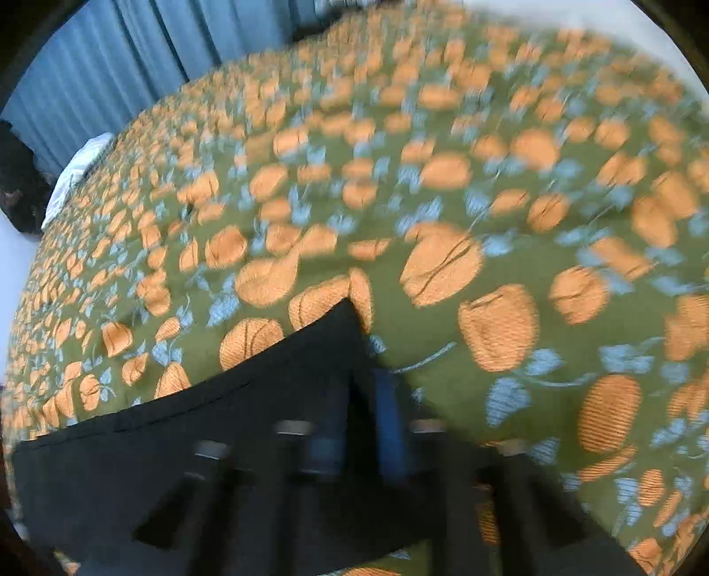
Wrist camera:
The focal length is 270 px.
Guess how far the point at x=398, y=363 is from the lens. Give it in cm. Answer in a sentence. In this image, the depth of the point at x=398, y=363 is roughly 13.0 cm.
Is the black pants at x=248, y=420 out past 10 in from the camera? no
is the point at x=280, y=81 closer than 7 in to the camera no
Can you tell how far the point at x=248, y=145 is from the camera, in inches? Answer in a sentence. Seen from the camera, the point at x=248, y=145 lies at a depth of 12.0 in.
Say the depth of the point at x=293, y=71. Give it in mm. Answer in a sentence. The depth of the point at x=293, y=71 is 442 mm.
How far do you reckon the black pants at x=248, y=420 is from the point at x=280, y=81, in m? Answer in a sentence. The actual distance between the black pants at x=248, y=420 and the point at x=280, y=81 is close to 0.612 m.
